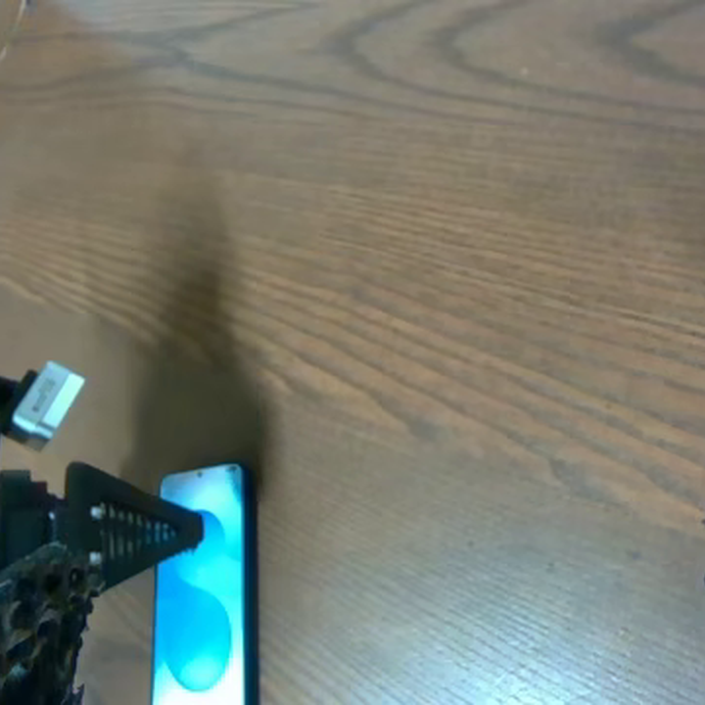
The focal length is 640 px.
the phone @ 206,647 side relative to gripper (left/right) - Left
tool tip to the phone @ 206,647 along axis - 7.4 inches
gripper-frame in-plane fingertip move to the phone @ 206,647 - 3.9 inches to the left / 9.4 inches down
